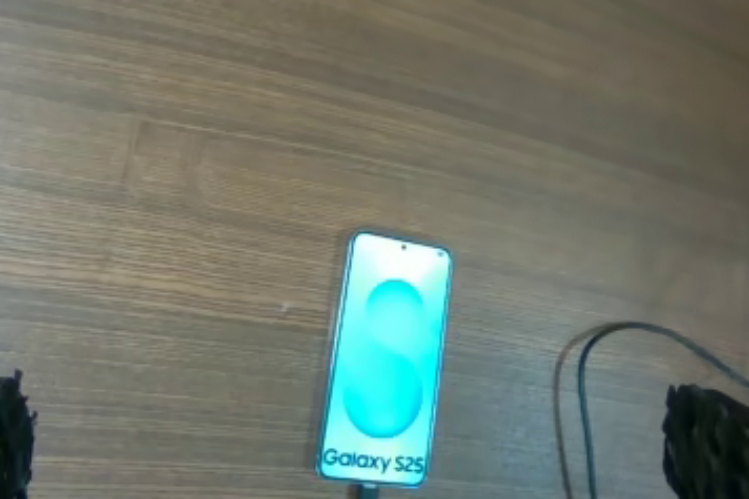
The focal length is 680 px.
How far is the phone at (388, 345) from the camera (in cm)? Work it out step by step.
Real span ≈ 14.6 cm
Edge pixels: (370, 482), (403, 238)
Span in the image = √((403 - 370)² + (482 - 238)²) = 246 px
Depth = focal length × real span / span in the image = 680 × 14.6 / 246 = 40.4 cm
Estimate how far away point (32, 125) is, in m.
0.375
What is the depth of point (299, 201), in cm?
42.3
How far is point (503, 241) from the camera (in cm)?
47.2
